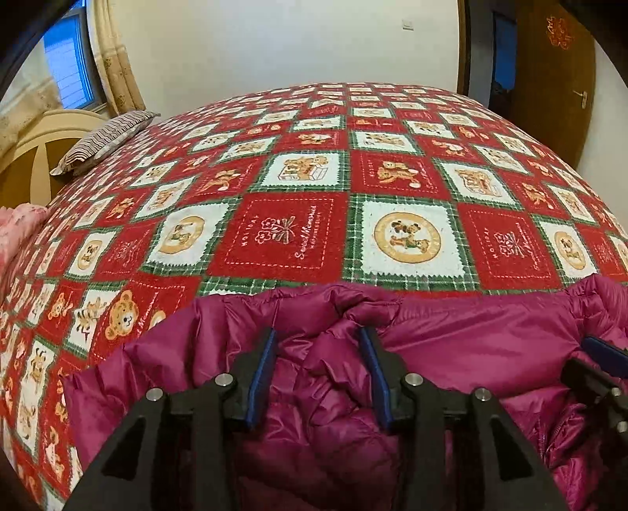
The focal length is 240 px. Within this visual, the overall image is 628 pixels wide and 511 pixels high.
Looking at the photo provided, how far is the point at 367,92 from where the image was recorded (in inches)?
22.33

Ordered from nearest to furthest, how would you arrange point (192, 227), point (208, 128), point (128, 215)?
1. point (192, 227)
2. point (128, 215)
3. point (208, 128)

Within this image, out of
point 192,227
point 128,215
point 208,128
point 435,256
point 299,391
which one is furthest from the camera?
point 208,128

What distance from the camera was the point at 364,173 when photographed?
213 mm

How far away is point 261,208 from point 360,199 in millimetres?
81

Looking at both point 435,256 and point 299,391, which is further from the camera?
point 435,256

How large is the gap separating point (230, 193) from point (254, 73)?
170.3cm

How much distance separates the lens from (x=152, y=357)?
0.093 meters

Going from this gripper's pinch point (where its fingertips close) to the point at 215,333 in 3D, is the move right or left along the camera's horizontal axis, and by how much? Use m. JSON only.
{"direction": "left", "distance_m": 0.047}

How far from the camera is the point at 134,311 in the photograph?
0.138 meters

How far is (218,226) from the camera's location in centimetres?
18.3

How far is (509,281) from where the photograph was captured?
0.123 metres

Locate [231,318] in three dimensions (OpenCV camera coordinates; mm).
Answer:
(-41, 23, 112)

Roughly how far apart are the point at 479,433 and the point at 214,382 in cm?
8.5

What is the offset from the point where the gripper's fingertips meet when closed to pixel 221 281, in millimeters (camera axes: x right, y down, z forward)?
(-60, -28, 15)

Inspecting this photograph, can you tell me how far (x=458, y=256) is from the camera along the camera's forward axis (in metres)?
0.141

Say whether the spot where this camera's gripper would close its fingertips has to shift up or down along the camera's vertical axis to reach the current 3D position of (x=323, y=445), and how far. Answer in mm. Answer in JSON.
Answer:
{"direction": "down", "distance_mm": 31}

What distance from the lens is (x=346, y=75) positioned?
1.301 m

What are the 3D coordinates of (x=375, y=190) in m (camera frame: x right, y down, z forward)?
(0.051, -0.069, 0.195)

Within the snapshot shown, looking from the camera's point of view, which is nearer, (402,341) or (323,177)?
(402,341)

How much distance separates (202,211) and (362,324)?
176 millimetres

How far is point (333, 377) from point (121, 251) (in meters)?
0.237

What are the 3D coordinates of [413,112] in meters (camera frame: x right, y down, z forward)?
(0.198, -0.323, 0.387)

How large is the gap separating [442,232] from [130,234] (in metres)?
0.295

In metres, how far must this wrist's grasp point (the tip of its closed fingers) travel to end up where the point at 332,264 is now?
0.043

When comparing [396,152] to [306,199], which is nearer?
[306,199]

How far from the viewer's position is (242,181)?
9.01 inches
